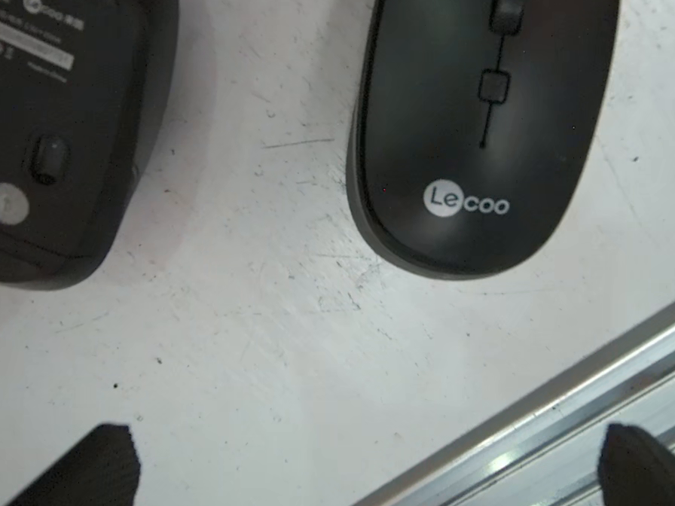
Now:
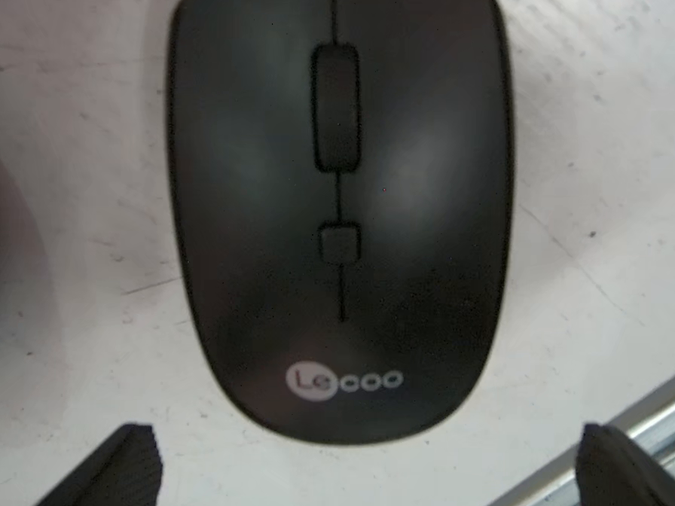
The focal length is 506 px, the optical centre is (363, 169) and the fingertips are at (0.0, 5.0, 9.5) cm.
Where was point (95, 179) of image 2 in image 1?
[276, 43]
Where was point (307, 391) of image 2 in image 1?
[437, 207]
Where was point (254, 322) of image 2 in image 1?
[411, 143]
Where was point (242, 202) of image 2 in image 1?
[429, 43]
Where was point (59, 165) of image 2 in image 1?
[252, 25]
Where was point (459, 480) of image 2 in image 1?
[486, 379]
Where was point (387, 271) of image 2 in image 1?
[518, 120]
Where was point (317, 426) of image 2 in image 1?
[433, 243]
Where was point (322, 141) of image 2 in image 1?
[497, 11]
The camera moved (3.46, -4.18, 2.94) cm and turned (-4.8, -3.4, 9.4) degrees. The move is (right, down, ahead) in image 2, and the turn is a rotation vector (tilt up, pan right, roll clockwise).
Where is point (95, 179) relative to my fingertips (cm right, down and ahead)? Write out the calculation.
Same point in image 1: (276, 43)
Lens distortion: small
Corrected for the turn = (276, 43) rotated by (4.8, 3.4, -9.4) degrees = (282, 12)
Disparity in x = 282 − 95 = 187 px
Pixels from centre = 282 − 363 = -81 px
Depth = (focal length × move right − pixels from centre × move ahead) ÷ disparity = (506 × 3.46 − (-81) × 2.94) ÷ 187 = (1750.76 − (-238.14)) ÷ 187 = 1988.9 ÷ 187 = 10.6 cm
Right of the camera = (x − centre x) × depth ÷ focal length = (95 − 363) × 10.6 ÷ 506 = -5.6 cm
Down from the camera = (y − centre y) × depth ÷ focal length = (179 − 169) × 10.6 ÷ 506 = 0.2 cm
Offset = (right, down, depth) − fingertips = (-5.6, 0.2, 10.6) − (0.0, 5.0, 9.5) = (-5.6, -4.8, 1.1) cm
Between the fingers? no
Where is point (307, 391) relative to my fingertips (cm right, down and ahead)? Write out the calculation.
Same point in image 1: (437, 207)
Lens distortion: small
Corrected for the turn = (437, 207) rotated by (4.8, 3.4, -9.4) degrees = (469, 150)
Disparity in y = 150 − 391 = -241 px
Pixels from centre = 150 − 169 = -19 px
Depth = (focal length × move down − pixels from centre × move ahead) ÷ disparity = (506 × (-4.18) − (-19) × 2.94) ÷ (-241) = (-2115.08 − (-55.86)) ÷ (-241) = -2059.22 ÷ (-241) = 8.5 cm
Right of the camera ≈ -1.0 cm
Down from the camera ≈ 3.5 cm
Offset = (right, down, depth) − fingertips = (-1.0, 3.5, 8.5) − (0.0, 5.0, 9.5) = (-1.0, -1.5, -1.0) cm
Between the fingers? no
